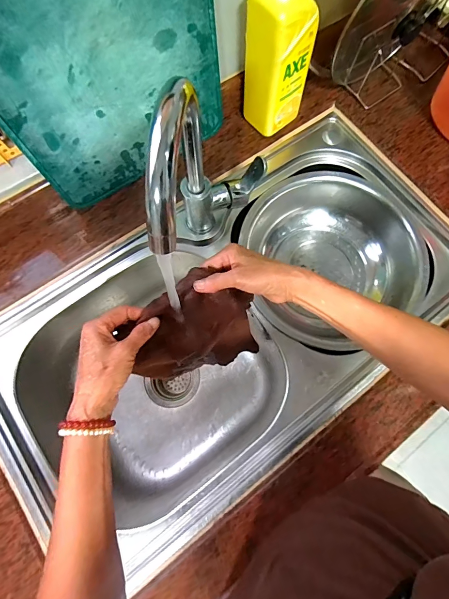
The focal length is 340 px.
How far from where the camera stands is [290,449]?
48.5cm

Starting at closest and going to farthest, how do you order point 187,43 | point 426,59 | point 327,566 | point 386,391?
point 327,566 → point 187,43 → point 386,391 → point 426,59

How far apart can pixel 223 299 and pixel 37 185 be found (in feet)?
1.103

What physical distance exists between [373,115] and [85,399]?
0.672 metres

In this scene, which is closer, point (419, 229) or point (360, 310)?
point (360, 310)

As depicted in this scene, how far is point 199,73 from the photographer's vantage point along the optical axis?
1.582 ft

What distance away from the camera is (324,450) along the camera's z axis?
46.7cm

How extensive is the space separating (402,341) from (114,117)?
46.1 cm

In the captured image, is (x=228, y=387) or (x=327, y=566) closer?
(x=327, y=566)

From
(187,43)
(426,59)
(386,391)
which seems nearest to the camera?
(187,43)

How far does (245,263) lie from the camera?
37.2cm

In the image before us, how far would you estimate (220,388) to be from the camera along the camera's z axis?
70.2 centimetres

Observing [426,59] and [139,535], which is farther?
[426,59]

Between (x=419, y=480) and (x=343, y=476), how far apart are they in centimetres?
100.8

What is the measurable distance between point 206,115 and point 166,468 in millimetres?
647

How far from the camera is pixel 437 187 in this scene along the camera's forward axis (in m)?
0.577

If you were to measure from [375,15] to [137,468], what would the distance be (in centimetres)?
90.5

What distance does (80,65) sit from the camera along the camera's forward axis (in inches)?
15.24

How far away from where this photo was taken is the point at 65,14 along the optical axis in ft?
1.108

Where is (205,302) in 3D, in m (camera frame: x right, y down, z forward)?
(-0.021, 0.003, 0.419)

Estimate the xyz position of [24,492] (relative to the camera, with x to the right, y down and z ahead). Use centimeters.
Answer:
(-26.3, 25.5, 48.4)

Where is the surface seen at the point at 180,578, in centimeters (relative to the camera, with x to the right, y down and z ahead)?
(-5.1, 33.9, 43.9)

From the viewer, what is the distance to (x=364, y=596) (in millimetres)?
268
